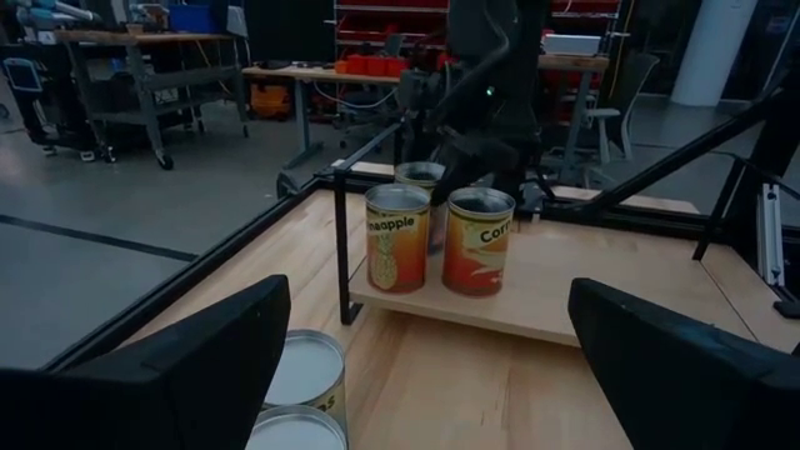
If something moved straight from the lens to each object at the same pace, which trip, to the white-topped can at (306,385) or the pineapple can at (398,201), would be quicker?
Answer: the white-topped can
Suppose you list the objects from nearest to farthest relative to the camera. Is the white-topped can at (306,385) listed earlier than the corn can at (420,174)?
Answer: yes
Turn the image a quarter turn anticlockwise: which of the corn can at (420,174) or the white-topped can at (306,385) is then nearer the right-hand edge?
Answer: the white-topped can
